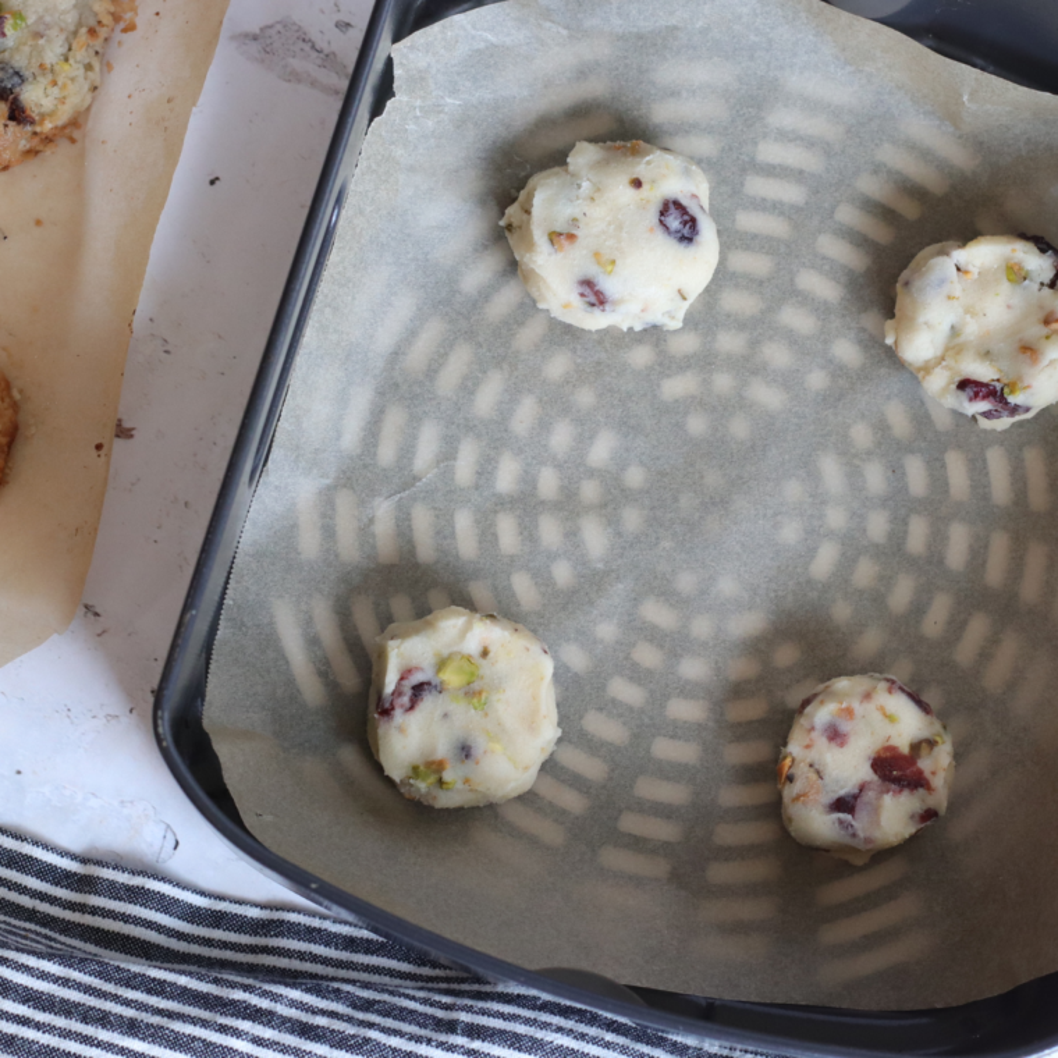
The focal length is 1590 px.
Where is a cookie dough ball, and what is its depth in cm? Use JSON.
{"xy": [614, 237], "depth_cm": 36.6}
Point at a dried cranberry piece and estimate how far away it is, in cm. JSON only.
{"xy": [990, 398], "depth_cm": 37.0}
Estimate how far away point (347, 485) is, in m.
0.364
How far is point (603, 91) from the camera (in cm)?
36.7
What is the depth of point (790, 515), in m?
0.380
